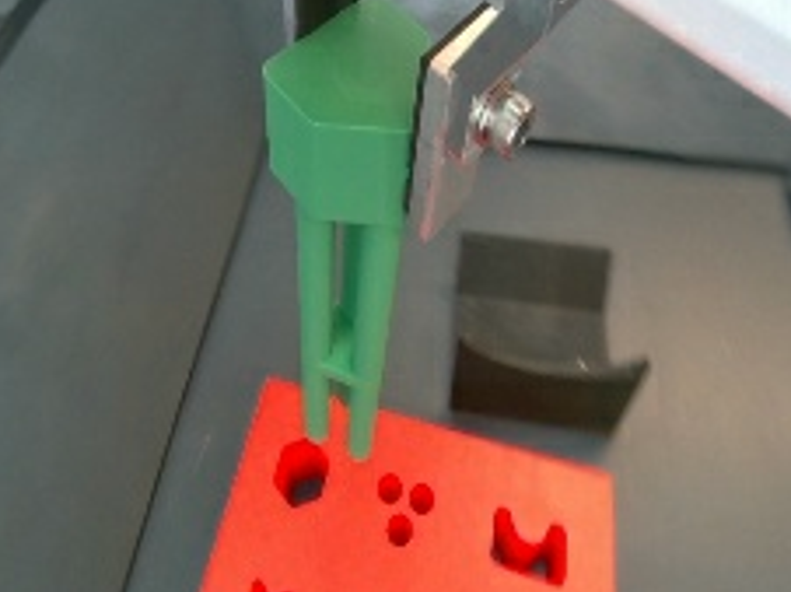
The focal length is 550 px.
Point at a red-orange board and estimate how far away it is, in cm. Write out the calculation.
Location: (488, 569)
Edge pixels: (218, 539), (610, 539)
Apparent span = 610 - 218 = 392 px
Real span ~ 23.3 cm
Depth = focal length * real span / apparent span = 550 * 23.3 / 392 = 32.7 cm
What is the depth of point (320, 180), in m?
0.137
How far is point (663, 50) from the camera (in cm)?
50.2
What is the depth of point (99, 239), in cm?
41.4
